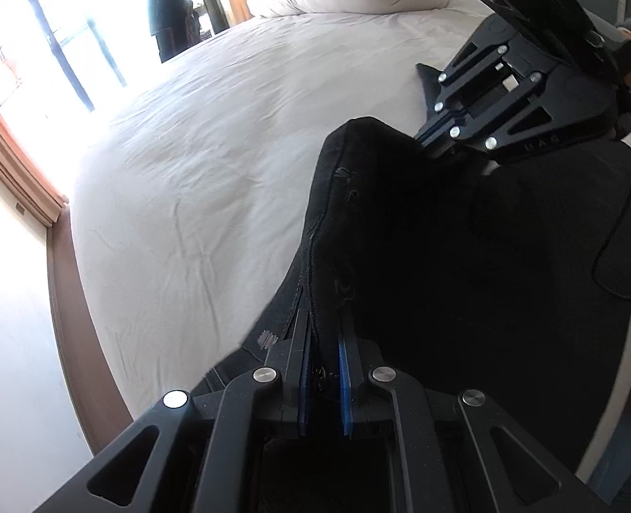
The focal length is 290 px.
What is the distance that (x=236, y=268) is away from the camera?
0.314 meters

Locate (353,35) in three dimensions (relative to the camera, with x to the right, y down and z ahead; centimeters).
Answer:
(10.9, -65.5, 68.3)

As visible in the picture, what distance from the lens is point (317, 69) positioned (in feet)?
1.843

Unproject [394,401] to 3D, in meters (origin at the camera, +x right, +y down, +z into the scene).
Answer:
(0.020, 0.037, 0.066)

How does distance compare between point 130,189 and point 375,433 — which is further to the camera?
point 130,189

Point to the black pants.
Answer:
(426, 270)

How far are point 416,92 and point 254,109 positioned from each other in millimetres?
306

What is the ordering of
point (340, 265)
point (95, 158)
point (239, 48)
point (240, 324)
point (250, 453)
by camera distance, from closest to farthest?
point (250, 453)
point (340, 265)
point (240, 324)
point (95, 158)
point (239, 48)

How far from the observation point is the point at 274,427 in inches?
2.60

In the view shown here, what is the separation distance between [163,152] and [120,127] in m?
0.394

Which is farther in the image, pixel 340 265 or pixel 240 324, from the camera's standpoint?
pixel 240 324

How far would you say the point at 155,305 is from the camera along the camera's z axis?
1.018 ft

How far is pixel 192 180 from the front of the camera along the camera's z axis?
41.9cm

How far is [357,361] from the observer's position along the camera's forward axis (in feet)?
0.276

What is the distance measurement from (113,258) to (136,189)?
0.147 meters

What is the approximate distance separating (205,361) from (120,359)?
132mm

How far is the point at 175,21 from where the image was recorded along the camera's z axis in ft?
4.737

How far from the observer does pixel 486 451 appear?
4.5 cm
